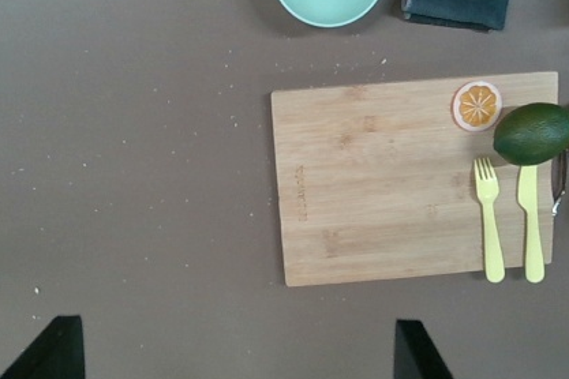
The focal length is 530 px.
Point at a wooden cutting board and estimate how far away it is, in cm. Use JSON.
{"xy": [374, 158], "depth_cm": 61.0}
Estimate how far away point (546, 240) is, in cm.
63.7
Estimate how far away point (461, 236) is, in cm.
63.3
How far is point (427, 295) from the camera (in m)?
0.664
